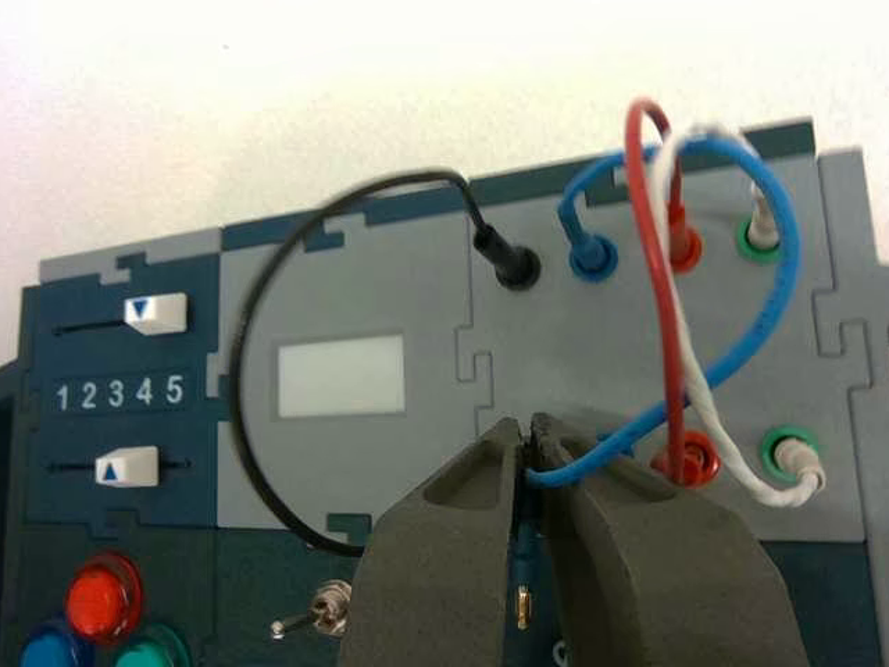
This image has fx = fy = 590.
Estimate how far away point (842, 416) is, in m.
0.148
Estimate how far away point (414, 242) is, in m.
0.194
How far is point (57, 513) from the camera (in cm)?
23.1
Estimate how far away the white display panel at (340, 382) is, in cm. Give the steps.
Real size ≈ 2.5 cm
Opposite edges: (338, 341), (342, 414)
Size in pixels = √((342 − 338)² + (414 − 341)²) = 73 px
Depth = focal length × real size / size in pixels = 590 × 2.5 / 73 = 20.2 cm
